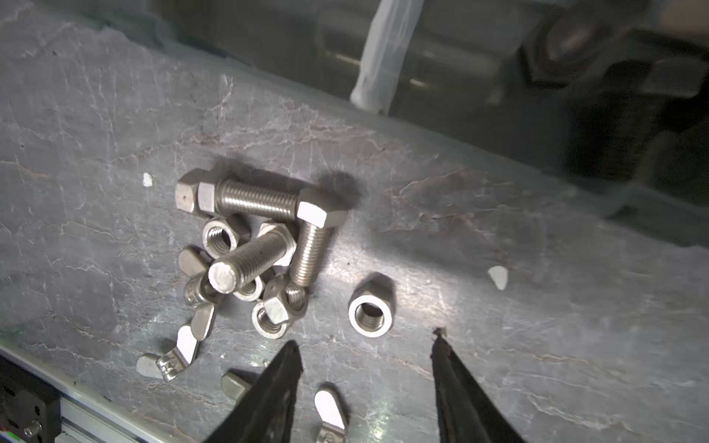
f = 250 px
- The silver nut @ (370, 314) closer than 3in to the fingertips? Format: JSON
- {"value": true}
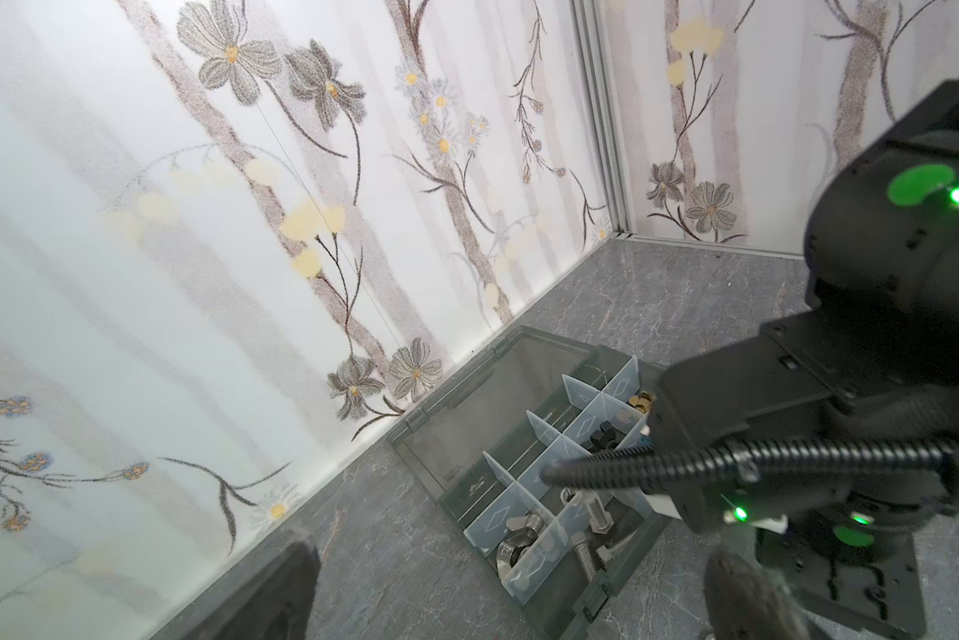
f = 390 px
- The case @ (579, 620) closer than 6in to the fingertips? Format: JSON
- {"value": false}
